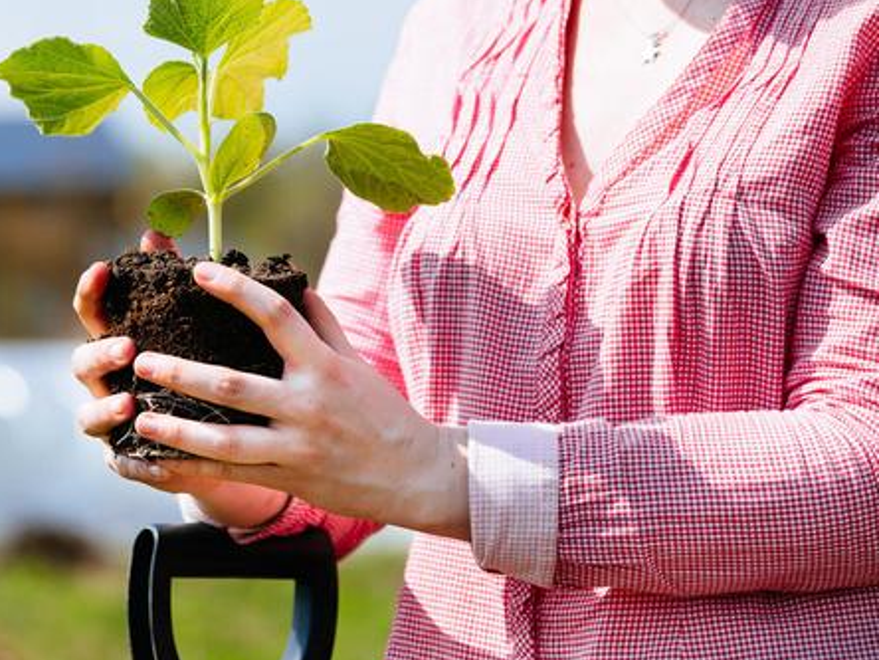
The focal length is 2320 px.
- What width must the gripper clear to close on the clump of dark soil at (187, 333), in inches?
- 3.9 in wide.
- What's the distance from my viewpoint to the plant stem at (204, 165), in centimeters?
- 105.5 cm, roughly.
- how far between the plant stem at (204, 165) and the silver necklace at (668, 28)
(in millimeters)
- It comes to 241 mm.
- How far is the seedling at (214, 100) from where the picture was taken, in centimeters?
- Estimated at 108.9 cm.
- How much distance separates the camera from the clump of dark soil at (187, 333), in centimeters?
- The depth is 98.2 cm.
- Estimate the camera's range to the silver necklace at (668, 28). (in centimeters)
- 111.8 cm or so.
